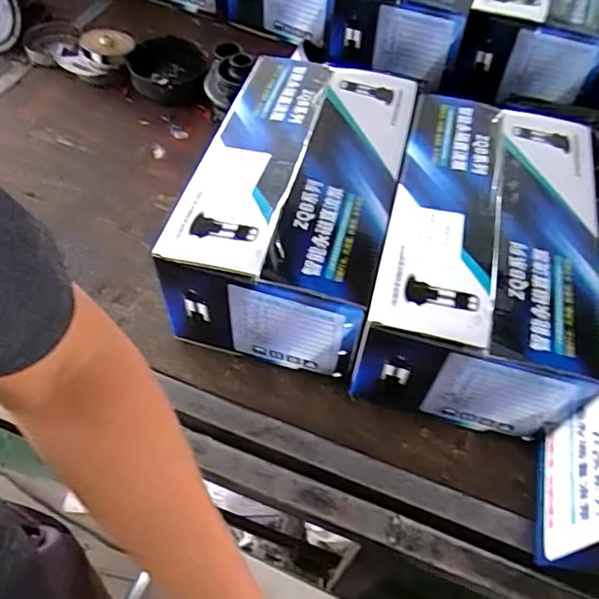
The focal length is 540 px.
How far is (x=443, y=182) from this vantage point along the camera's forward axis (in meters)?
0.65

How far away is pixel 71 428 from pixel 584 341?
470mm

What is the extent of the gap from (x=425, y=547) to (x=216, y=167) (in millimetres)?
484

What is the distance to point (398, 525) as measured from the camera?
22.94 inches

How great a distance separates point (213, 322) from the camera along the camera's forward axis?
2.118 feet

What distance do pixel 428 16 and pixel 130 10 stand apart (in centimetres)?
60.9

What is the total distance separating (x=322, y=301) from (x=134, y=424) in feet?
0.77

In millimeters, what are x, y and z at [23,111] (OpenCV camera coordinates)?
(-475, -323, 947)

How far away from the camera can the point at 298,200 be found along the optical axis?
0.61 meters

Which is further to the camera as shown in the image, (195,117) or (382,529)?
(195,117)

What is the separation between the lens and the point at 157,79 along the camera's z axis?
3.202ft

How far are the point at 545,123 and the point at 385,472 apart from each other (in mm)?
511

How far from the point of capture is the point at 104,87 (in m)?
1.00

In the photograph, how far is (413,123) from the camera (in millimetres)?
720

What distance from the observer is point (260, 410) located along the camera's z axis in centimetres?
66.0

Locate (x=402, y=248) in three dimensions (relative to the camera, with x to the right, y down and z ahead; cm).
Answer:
(11.2, -5.6, 58.6)

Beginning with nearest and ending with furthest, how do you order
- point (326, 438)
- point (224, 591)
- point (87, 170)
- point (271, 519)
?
point (224, 591), point (326, 438), point (87, 170), point (271, 519)

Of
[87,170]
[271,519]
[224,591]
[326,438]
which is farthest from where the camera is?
[271,519]

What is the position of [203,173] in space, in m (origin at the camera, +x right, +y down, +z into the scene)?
(-0.111, -0.146, 0.630)

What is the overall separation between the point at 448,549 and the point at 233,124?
0.56 meters

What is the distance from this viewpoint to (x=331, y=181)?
63.5 cm

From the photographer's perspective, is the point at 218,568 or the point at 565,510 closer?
the point at 218,568
